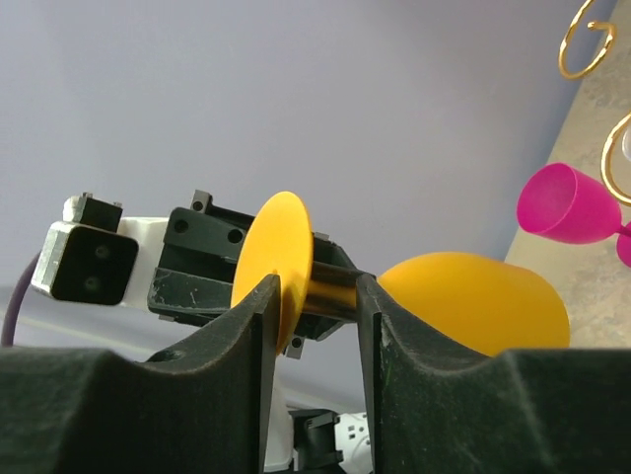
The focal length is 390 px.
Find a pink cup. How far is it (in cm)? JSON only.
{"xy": [584, 201], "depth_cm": 40.1}
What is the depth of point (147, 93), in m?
0.610
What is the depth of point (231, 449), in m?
0.076
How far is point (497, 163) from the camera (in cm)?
71.1
